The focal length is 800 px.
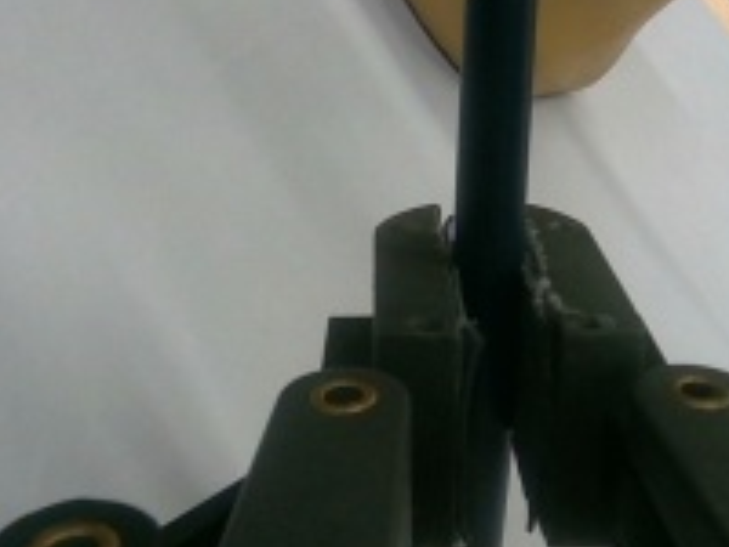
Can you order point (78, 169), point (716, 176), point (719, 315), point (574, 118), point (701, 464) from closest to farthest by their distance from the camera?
1. point (701, 464)
2. point (78, 169)
3. point (719, 315)
4. point (574, 118)
5. point (716, 176)

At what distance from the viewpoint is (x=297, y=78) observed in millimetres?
204

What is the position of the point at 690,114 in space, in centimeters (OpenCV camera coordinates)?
(12.8, -6.2, 30.4)

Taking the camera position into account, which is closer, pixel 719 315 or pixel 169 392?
pixel 169 392

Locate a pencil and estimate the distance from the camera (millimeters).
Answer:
[493, 136], 94 millimeters

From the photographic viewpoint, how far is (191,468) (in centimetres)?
13.7

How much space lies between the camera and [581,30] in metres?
0.218

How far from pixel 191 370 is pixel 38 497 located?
3.4 centimetres

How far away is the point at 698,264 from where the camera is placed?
24.9cm

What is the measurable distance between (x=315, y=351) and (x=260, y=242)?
27 millimetres

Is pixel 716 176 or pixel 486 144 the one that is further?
pixel 716 176

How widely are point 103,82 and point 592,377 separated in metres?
0.134

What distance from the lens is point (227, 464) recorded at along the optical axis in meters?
0.141

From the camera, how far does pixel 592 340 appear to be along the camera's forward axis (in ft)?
0.252

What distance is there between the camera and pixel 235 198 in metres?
0.173

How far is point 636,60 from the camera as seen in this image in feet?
1.003

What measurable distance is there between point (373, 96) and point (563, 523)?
6.01 inches

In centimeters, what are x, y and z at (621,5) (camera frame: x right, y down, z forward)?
(7.0, -7.3, 21.3)
